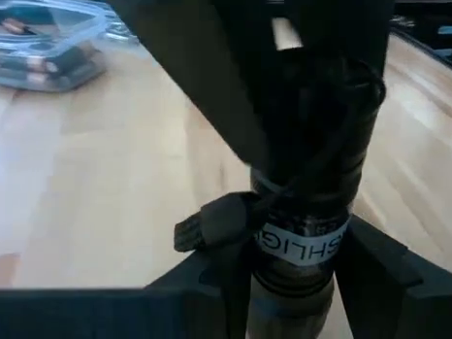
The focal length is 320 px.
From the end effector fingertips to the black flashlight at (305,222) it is 0.038m.
